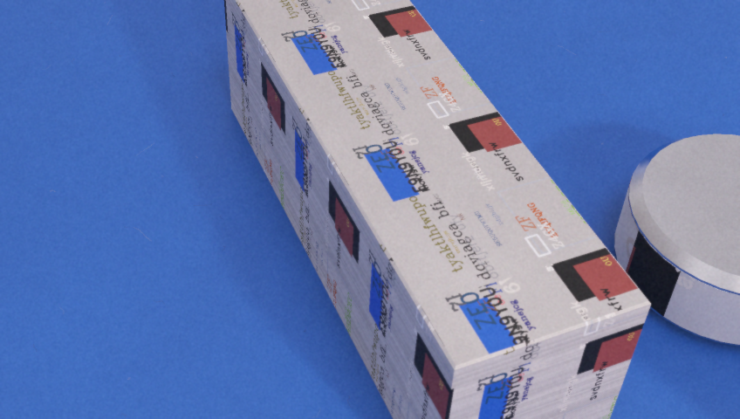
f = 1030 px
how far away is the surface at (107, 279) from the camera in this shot 0.386 meters
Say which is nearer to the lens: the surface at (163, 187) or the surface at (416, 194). the surface at (416, 194)
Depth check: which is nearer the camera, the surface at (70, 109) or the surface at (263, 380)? the surface at (263, 380)
